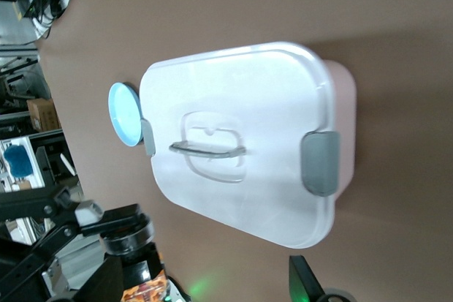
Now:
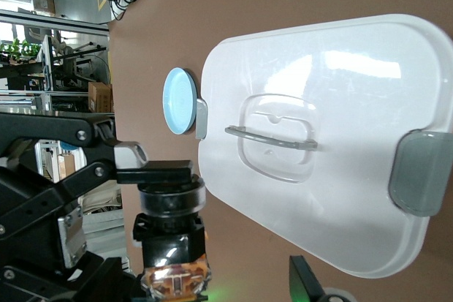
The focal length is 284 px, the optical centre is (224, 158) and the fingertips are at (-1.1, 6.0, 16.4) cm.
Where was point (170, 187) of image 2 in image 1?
[125, 231]
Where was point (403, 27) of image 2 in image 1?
[285, 54]
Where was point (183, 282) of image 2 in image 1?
[150, 294]
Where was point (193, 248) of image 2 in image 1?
[153, 268]
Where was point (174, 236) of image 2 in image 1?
[136, 264]
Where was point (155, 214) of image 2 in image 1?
[117, 253]
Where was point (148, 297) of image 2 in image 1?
out of view
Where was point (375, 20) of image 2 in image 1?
[266, 48]
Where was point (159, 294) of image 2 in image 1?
out of view
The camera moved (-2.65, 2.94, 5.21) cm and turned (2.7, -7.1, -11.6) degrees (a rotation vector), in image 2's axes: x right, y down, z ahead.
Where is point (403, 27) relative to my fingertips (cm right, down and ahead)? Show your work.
In image 1: (285, 54)
Lens distortion: small
Without the rotation = (285, 54) rotated by (-2.7, 7.1, 11.6) degrees = (341, 83)
Disparity in x = 341 − 403 = -62 px
Pixels from centre = 341 − 224 = 117 px
Depth = (focal length × move right − pixels from centre × move ahead) / disparity = (284 × (-2.65) − 117 × 5.21) / (-62) = (-752.6 − 609.57) / (-62) = -1362.17 / (-62) = 22.0 cm
Right of the camera ≈ 14.1 cm
Down from the camera ≈ -10.2 cm
Offset = (right, down, depth) − fingertips = (14.1, -10.2, 22.0) − (-1.1, 6.0, 16.4) = (15.2, -16.2, 5.6) cm
Would the fingertips close on that exact spot? no
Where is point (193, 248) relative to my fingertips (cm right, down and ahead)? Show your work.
In image 1: (153, 268)
Lens distortion: small
Without the rotation = (153, 268) rotated by (-2.7, 7.1, 11.6) degrees = (167, 267)
Disparity in x = 167 − 193 = -26 px
Pixels from centre = 167 − 224 = -57 px
Depth = (focal length × move right − pixels from centre × move ahead) / disparity = (284 × (-2.65) − (-57) × 5.21) / (-26) = (-752.6 − (-296.97)) / (-26) = -455.63 / (-26) = 17.5 cm
Right of the camera = (x − centre x) × depth / focal length = (193 − 224) × 17.5 / 284 = -1.9 cm
Down from the camera = (y − centre y) × depth / focal length = (248 − 158) × 17.5 / 284 = 5.5 cm
Offset = (right, down, depth) − fingertips = (-1.9, 5.5, 17.5) − (-1.1, 6.0, 16.4) = (-0.8, -0.5, 1.1) cm
Would the fingertips close on that exact spot? maybe
